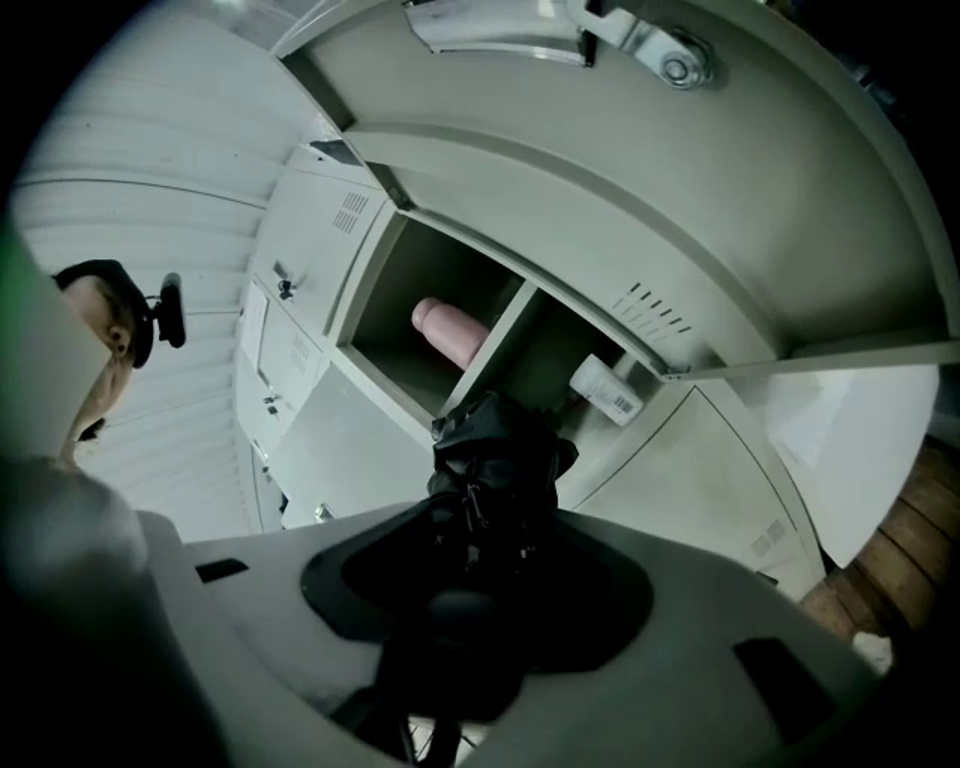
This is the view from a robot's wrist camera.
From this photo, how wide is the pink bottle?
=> 2.8 in
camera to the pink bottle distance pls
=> 13.2 in
